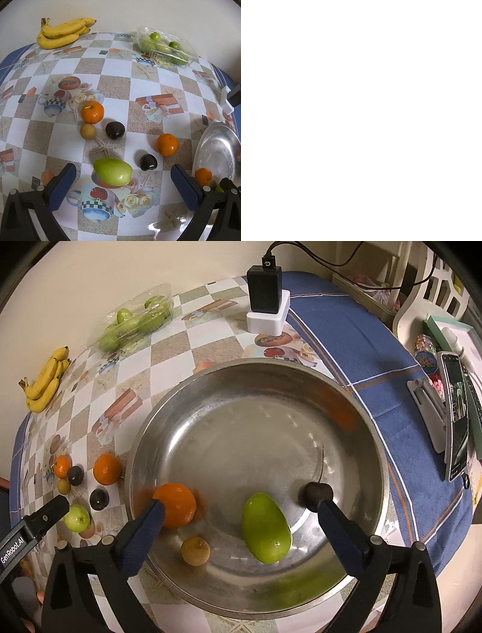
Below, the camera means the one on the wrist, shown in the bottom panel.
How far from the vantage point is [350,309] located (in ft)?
0.760

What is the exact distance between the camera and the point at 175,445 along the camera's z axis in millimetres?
183

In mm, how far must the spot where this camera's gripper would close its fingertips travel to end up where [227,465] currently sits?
51

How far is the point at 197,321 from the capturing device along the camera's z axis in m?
0.255

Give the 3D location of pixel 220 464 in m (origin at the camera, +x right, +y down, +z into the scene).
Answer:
(-0.019, 0.016, 0.174)

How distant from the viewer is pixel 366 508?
4.93 inches

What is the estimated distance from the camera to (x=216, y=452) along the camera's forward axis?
0.179 m

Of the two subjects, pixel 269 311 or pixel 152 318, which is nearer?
pixel 269 311

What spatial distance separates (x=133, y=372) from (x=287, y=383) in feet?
0.754

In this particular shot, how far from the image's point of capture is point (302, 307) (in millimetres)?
239

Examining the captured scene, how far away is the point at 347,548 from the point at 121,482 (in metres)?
0.225

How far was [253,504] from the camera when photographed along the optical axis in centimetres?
13.3

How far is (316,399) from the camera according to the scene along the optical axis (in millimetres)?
166

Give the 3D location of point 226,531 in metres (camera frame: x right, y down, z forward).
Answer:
(-0.013, 0.075, 0.155)

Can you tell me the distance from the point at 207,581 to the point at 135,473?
120 mm

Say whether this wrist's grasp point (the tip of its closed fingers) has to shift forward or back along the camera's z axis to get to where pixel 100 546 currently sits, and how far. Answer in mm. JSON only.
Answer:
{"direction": "back", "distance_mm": 74}

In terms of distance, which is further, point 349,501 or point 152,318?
point 152,318

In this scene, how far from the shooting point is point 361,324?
0.215 m

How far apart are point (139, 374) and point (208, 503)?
0.709ft

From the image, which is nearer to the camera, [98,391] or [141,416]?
[141,416]

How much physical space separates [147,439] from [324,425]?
0.568ft

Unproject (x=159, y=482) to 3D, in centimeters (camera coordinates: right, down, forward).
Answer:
(-8.1, 3.4, 17.1)

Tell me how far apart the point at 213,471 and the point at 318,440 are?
0.106m

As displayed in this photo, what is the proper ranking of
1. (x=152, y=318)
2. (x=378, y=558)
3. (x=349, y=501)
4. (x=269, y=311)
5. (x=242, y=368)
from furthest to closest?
(x=152, y=318)
(x=269, y=311)
(x=242, y=368)
(x=349, y=501)
(x=378, y=558)

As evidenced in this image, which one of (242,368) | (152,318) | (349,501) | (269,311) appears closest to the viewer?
(349,501)

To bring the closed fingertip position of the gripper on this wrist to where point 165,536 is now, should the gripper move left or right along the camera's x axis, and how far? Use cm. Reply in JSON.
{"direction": "left", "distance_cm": 7.2}

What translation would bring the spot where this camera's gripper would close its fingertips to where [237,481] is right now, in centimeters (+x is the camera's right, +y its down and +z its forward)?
(-0.4, -0.6, 3.9)
